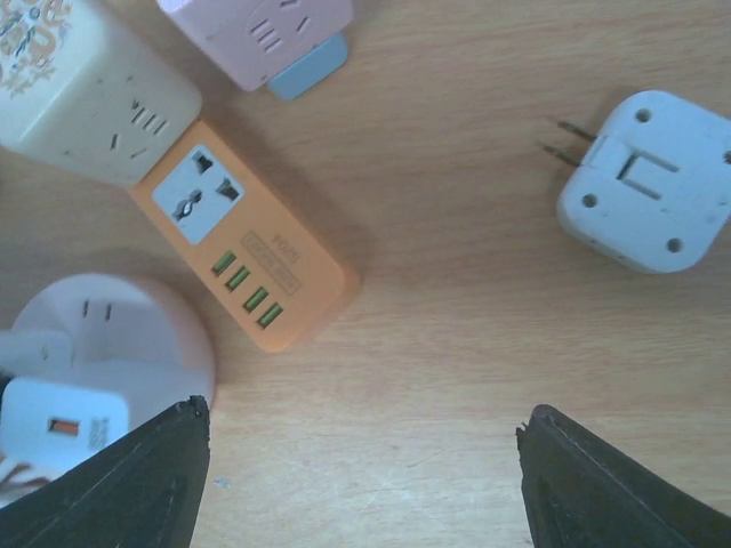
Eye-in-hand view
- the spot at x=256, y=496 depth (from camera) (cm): 21.7
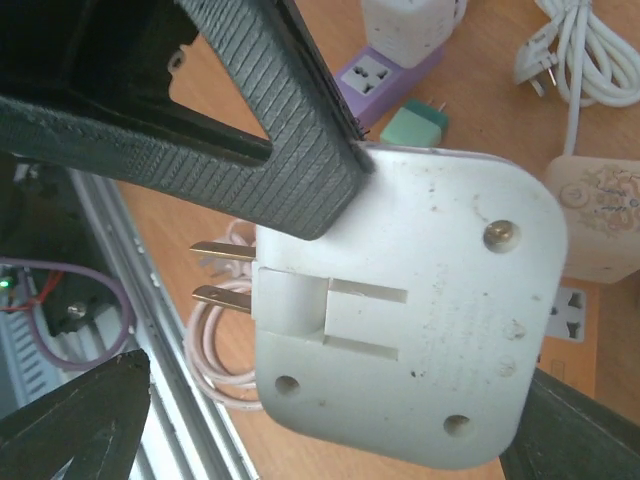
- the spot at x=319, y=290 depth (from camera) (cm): 7.7
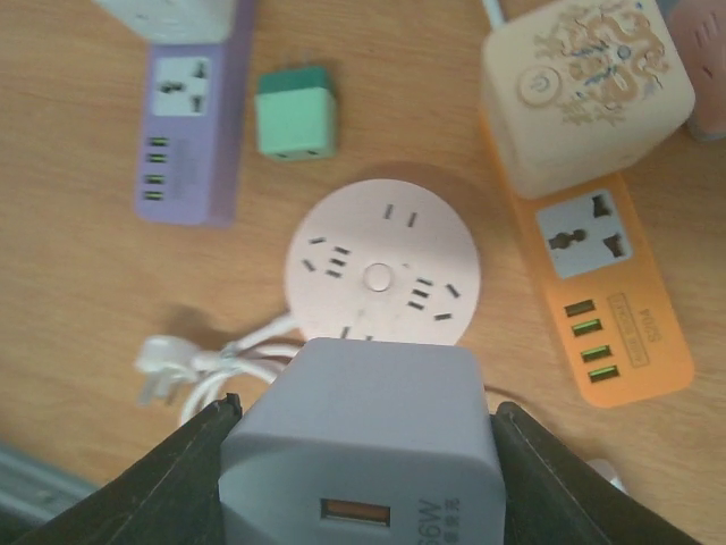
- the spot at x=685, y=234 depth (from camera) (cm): 22.1
